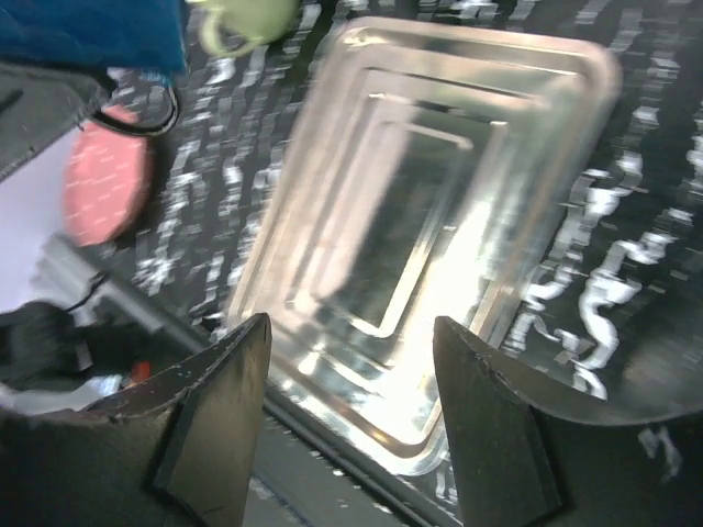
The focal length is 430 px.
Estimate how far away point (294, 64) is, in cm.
45.4
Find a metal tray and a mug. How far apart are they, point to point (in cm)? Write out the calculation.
Metal tray: pixel (443, 139), depth ≈ 35.6 cm
Mug: pixel (261, 21), depth ≈ 44.0 cm
Difference in the image plane ≈ 22.5 cm
Depth difference = 44.0 - 35.6 = 8.4 cm
Distance = sqrt(difference in the image plane^2 + depth difference^2) = sqrt(22.5^2 + 8.4^2) = 24.0 cm
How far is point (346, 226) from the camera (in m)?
0.396
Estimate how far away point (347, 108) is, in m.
0.410
